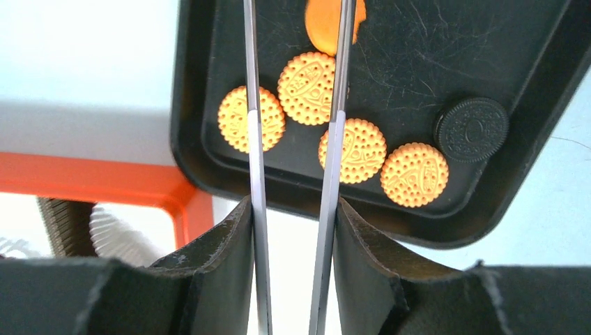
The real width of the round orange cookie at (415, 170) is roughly 4.7 cm.
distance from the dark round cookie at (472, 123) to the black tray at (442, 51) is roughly 5.1 cm
